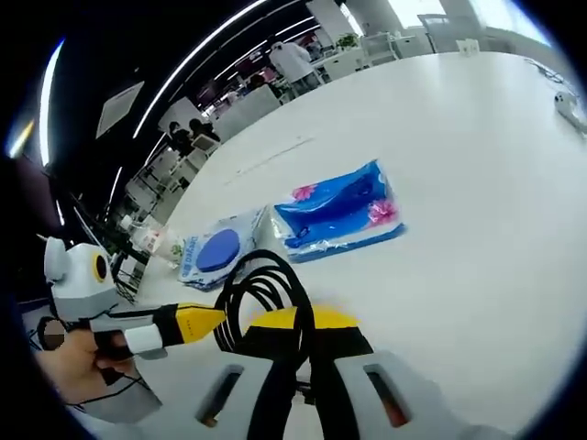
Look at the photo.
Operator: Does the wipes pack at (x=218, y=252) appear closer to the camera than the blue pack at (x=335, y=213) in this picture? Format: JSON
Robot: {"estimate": false}
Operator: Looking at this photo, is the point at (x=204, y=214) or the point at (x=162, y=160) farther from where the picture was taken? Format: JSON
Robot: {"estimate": "point at (x=162, y=160)"}
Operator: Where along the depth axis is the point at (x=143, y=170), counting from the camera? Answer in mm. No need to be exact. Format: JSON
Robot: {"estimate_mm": 3993}
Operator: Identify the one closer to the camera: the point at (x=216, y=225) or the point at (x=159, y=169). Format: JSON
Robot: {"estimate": "point at (x=216, y=225)"}
